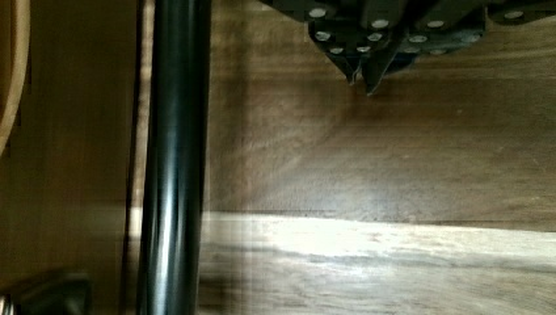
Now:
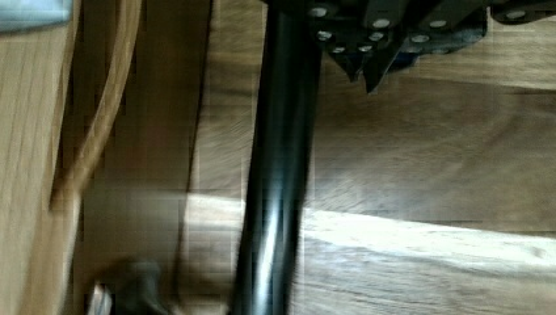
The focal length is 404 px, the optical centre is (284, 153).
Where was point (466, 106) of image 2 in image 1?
[299, 102]
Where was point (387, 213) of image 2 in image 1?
[235, 211]
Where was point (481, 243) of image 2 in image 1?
[322, 230]
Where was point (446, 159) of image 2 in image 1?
[284, 154]
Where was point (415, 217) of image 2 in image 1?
[260, 212]
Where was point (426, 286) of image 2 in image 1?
[275, 276]
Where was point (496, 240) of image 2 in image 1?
[335, 226]
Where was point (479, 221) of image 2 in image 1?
[318, 209]
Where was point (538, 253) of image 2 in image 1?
[376, 235]
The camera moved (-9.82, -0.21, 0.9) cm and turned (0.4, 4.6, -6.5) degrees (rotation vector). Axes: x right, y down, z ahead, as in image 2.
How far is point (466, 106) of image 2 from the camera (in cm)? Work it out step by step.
In image 1: (299, 102)
Lens distortion: small
With the camera's turn undone = (299, 102) rotated by (-0.4, -4.6, 6.5) degrees = (272, 105)
Parallax in x = 272 - 466 = -194 px
Pixels from centre = 272 - 284 = -12 px
Depth = (focal length * move right - pixels from centre * move ahead) / parallax = (404 * (-9.82) - (-12) * 0.9) / (-194) = (-3967.28 - (-10.8)) / (-194) = -3956.48 / (-194) = 20.4 cm
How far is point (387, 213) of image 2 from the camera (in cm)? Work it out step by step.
In image 1: (235, 211)
Lens distortion: small
With the camera's turn undone = (235, 211) rotated by (-0.4, -4.6, 6.5) degrees = (195, 207)
Parallax in x = 195 - 387 = -192 px
Pixels from centre = 195 - 284 = -89 px
Depth = (focal length * move right - pixels from centre * move ahead) / parallax = (404 * (-9.82) - (-89) * 0.9) / (-192) = (-3967.28 - (-80.1)) / (-192) = -3887.18 / (-192) = 20.2 cm
